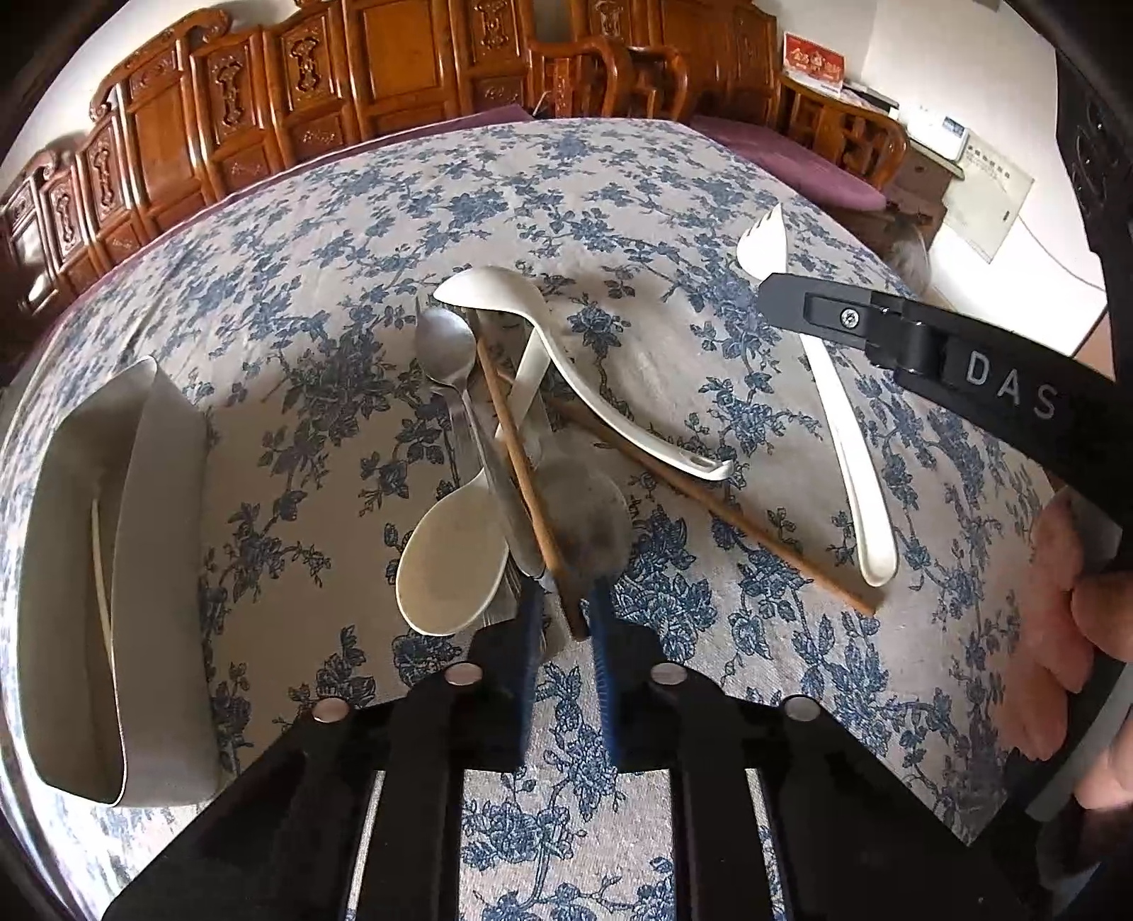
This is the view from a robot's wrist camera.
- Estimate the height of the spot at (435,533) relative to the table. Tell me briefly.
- The spot at (435,533) is 2.2 centimetres above the table.
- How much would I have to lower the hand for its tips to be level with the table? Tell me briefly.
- The tool tip's height over the table is 1.8 centimetres.
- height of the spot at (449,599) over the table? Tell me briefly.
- The spot at (449,599) is 2.6 centimetres above the table.
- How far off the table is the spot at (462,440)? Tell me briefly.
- The spot at (462,440) is 0.0 centimetres above the table.
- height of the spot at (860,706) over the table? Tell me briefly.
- The spot at (860,706) is 0.0 centimetres above the table.
